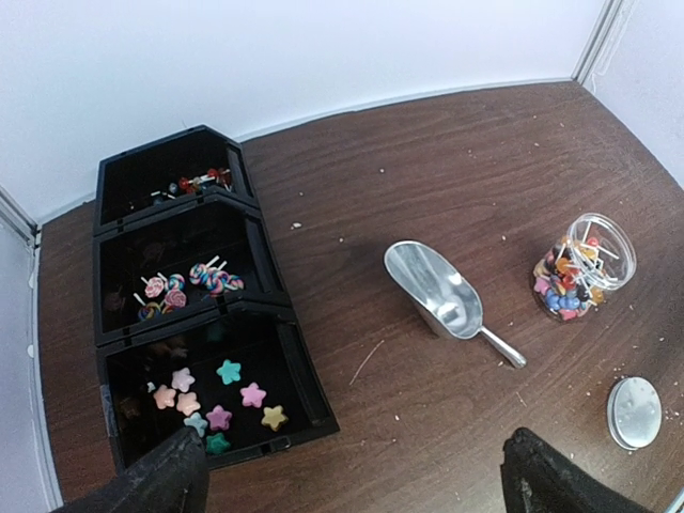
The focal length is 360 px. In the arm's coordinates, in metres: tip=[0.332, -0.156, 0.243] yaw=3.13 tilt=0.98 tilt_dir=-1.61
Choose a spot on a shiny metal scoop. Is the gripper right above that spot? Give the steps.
Shiny metal scoop: pixel (447, 301)
Going straight down, the gripper lands at: (344, 463)
Gap right in the picture ≈ 0.099 m
Gap up in the picture ≈ 0.151 m
Picture right, in the arm's axes = (cos(yaw), sin(yaw)) = (cos(3.13), sin(3.13)) = (-1.000, 0.012)
Picture up, in the arm's axes = (-sin(yaw), cos(yaw)) = (-0.012, -1.000)
Move = gap right * picture right + gap up * picture up = 0.099 * (-1.000, 0.012) + 0.151 * (-0.012, -1.000) = (-0.101, -0.150) m
New position = tip + move = (0.332, -0.156) + (-0.101, -0.150) = (0.231, -0.306) m
Length of the move = sqrt((-0.101)^2 + (-0.150)^2) = 0.181 m
Lined up (within 0.02 m)? 0.181 >= 0.02, so no
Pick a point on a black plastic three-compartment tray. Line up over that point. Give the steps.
Black plastic three-compartment tray: pixel (248, 326)
Going straight down, the gripper lands at: (344, 463)
Gap right in the picture ≈ -0.086 m
Gap up in the picture ≈ 0.111 m
Picture right, in the arm's axes = (cos(yaw), sin(yaw)) = (cos(3.13), sin(3.13)) = (-1.000, 0.012)
Picture up, in the arm's axes = (-sin(yaw), cos(yaw)) = (-0.012, -1.000)
Move = gap right * picture right + gap up * picture up = -0.086 * (-1.000, 0.012) + 0.111 * (-0.012, -1.000) = (0.085, -0.112) m
New position = tip + move = (0.332, -0.156) + (0.085, -0.112) = (0.417, -0.268) m
Length of the move = sqrt(0.085^2 + (-0.112)^2) = 0.141 m
Already lined up (within 0.02 m)? 0.141 >= 0.02, so no
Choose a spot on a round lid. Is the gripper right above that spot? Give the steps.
Round lid: pixel (635, 410)
Going straight down, the gripper lands at: (344, 463)
Gap right in the picture ≈ 0.328 m
Gap up in the picture ≈ 0.017 m
Picture right, in the arm's axes = (cos(yaw), sin(yaw)) = (cos(3.13), sin(3.13)) = (-1.000, 0.012)
Picture up, in the arm's axes = (-sin(yaw), cos(yaw)) = (-0.012, -1.000)
Move = gap right * picture right + gap up * picture up = 0.328 * (-1.000, 0.012) + 0.017 * (-0.012, -1.000) = (-0.328, -0.013) m
New position = tip + move = (0.332, -0.156) + (-0.328, -0.013) = (0.004, -0.169) m
Length of the move = sqrt((-0.328)^2 + (-0.013)^2) = 0.328 m
Lined up (within 0.02 m)? 0.328 >= 0.02, so no
